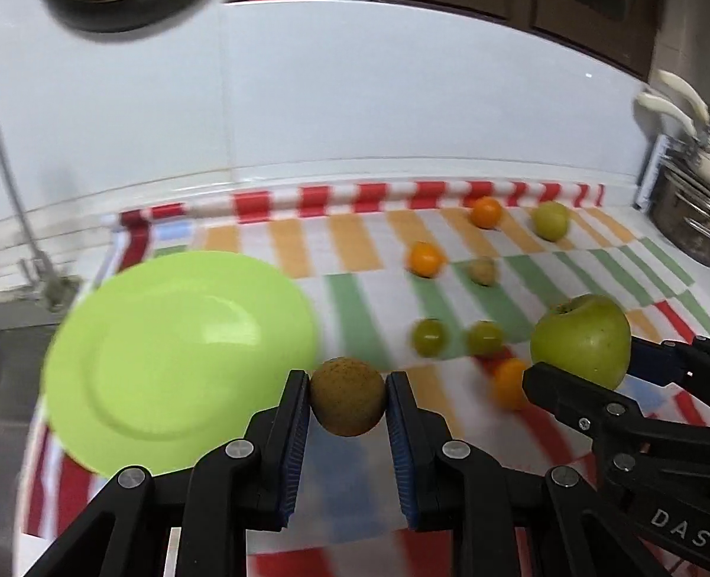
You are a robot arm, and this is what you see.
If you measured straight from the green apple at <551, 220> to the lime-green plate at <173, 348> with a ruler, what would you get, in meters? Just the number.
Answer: 0.424
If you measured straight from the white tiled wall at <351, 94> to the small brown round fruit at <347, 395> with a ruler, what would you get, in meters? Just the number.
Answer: 0.345
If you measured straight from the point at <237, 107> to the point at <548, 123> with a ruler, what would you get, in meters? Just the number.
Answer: 0.412
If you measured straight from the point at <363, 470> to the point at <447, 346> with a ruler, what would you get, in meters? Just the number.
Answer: 0.120
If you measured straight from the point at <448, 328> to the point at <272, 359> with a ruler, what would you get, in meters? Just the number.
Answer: 0.143
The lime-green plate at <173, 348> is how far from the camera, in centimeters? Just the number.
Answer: 25.0
